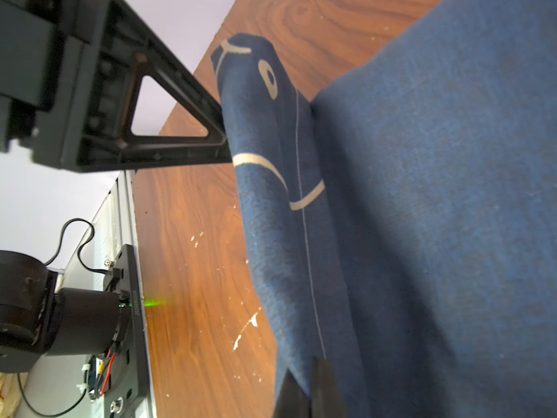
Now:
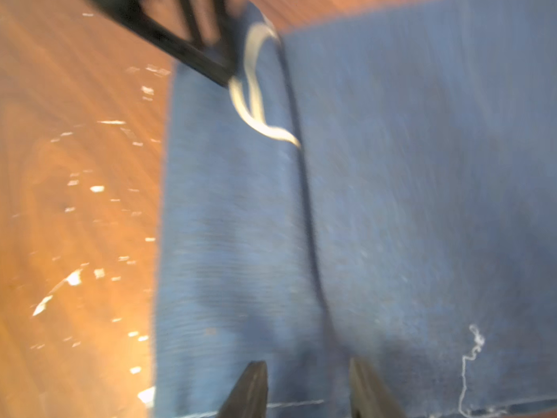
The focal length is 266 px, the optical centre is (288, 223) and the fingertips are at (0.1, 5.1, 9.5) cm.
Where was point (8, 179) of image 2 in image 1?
[213, 241]
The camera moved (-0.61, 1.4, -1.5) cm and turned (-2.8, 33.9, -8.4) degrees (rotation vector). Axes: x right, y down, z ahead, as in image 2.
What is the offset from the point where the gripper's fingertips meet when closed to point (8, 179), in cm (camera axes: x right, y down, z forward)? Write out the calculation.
Match in image 1: (213, 241)
Lens distortion: small, but non-square pixels can throw off triangulation
Depth ≈ 19.2 cm
Right of the camera ≈ -20.3 cm
Down from the camera ≈ -3.0 cm
From the fingertips = (right, down, depth) − fingertips = (-20.3, -3.0, 19.2) − (0.1, 5.1, 9.5) = (-20.4, -8.1, 9.7) cm
Between the fingers? no
